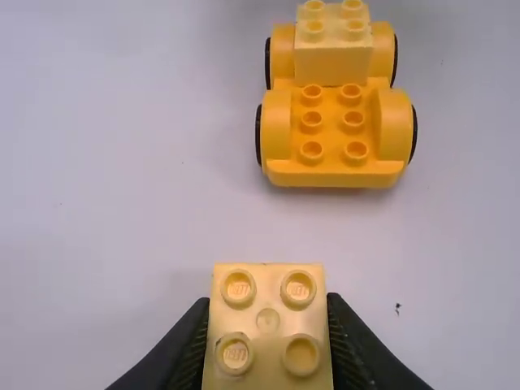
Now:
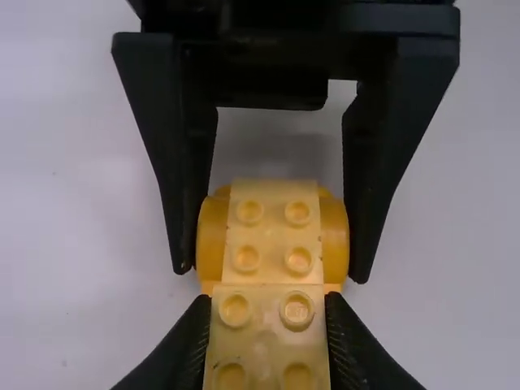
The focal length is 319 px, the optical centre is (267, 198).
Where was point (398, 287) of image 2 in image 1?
[469, 122]
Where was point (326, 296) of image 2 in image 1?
on the gripper
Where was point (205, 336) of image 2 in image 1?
on the gripper
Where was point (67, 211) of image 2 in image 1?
[179, 78]
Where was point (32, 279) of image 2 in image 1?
[155, 118]
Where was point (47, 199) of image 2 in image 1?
[162, 72]
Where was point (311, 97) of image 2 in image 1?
moved
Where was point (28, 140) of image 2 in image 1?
[145, 38]
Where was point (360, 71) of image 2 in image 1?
moved
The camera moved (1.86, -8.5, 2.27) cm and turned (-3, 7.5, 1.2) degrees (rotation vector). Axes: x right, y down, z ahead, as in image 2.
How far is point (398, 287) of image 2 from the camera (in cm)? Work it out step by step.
In image 1: (469, 122)
Lens distortion: small
Corrected for the turn = (469, 122) rotated by (3, -7.5, -1.2) degrees = (415, 106)
Disparity in y = 106 - 287 = -181 px
Pixels from centre = 106 - 198 = -92 px
Depth = (focal length · move down - pixels from centre · move ahead) / disparity = (319 · (-8.5) - (-92) · 2.27) / (-181) = (-2711.5 - (-208.84)) / (-181) = -2502.66 / (-181) = 13.8 cm
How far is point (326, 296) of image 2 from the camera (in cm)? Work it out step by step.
In image 1: it moves with the camera, so can't triangulate
Depth by eye ≈ 9.1 cm
